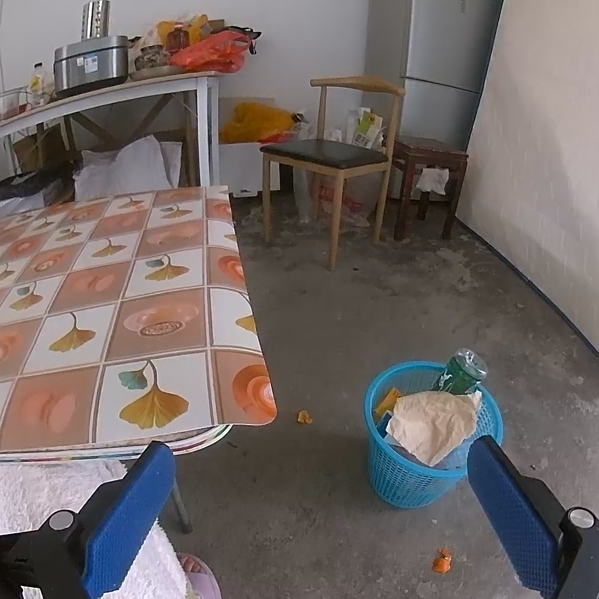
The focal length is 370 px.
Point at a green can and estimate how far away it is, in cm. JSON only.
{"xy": [465, 370], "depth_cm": 60.1}
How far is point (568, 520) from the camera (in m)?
0.06
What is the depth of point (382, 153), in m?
1.29
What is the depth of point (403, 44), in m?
1.40
